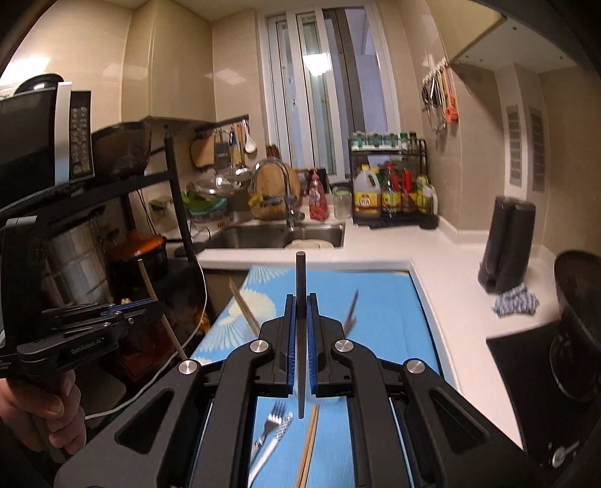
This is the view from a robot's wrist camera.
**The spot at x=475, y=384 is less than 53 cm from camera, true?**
yep

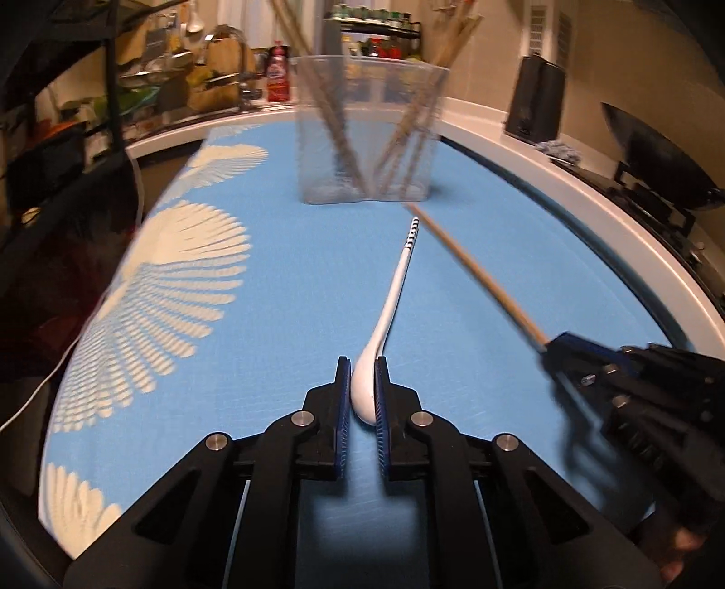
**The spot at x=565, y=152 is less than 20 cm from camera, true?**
nope

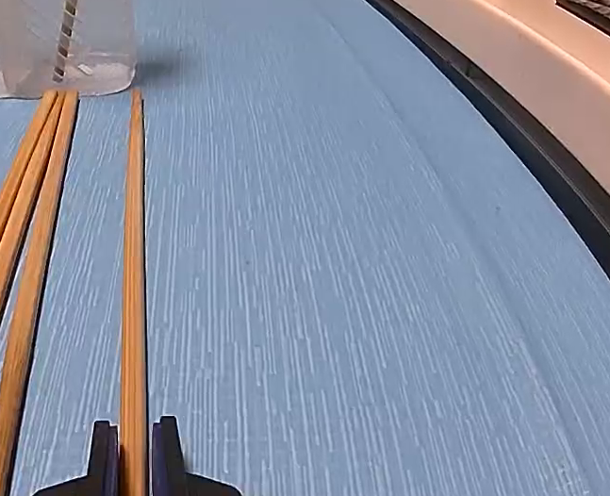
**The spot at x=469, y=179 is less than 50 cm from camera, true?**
yep

